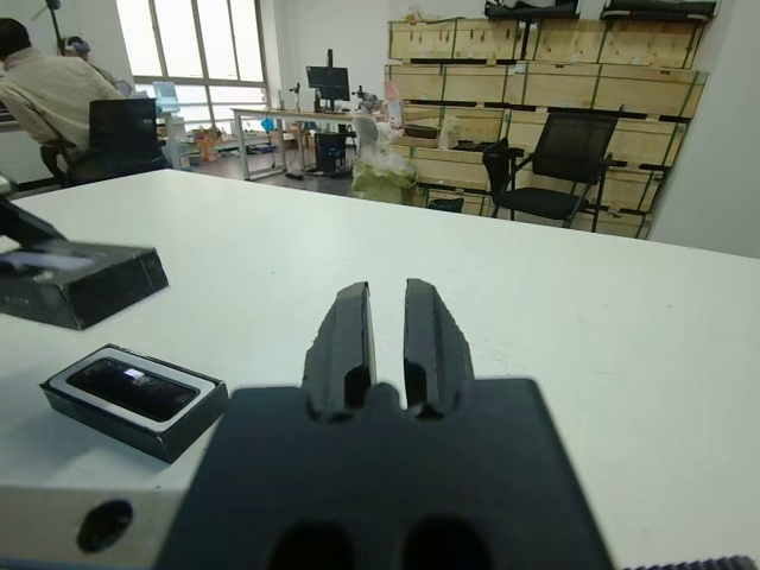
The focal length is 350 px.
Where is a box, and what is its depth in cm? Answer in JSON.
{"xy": [157, 409], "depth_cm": 20.5}
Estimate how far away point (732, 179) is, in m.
1.875
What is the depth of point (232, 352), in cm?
28.5
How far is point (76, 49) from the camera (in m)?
3.145
